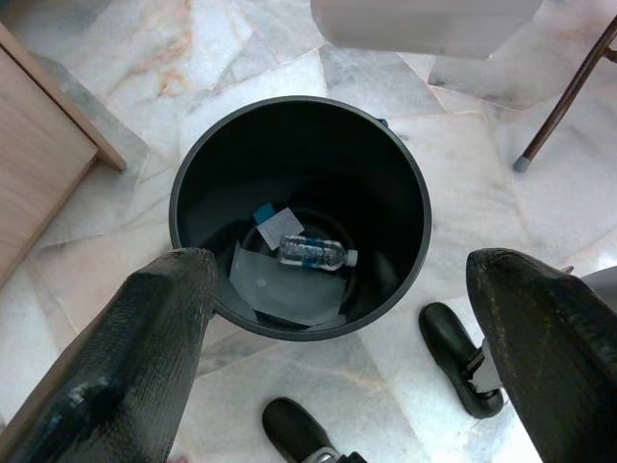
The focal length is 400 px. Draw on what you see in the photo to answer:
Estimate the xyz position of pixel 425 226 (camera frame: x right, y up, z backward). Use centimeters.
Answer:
(12.7, 0.6, -43.3)

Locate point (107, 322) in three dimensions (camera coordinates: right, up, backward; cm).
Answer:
(-3.2, -1.4, -6.3)

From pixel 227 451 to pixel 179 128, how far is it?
582 mm

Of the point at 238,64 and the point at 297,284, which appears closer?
the point at 297,284

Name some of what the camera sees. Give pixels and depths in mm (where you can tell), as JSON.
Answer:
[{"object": "clear plastic bottle", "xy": [313, 254]}, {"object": "round black rubbish bin", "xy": [195, 164], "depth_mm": 459}]

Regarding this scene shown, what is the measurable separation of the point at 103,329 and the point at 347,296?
613 mm

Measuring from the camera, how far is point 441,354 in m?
0.64

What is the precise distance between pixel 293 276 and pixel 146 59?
55.6cm

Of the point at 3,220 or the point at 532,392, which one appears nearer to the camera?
the point at 532,392

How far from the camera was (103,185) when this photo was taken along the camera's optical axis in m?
0.74

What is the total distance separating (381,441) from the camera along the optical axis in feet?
2.00

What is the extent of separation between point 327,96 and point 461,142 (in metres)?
0.28

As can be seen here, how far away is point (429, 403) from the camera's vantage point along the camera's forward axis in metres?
0.63

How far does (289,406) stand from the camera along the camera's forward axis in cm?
60.2

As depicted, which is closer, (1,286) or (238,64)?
(1,286)

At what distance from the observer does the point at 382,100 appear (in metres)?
0.81

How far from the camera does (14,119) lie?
0.52 m

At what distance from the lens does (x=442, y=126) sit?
0.80m
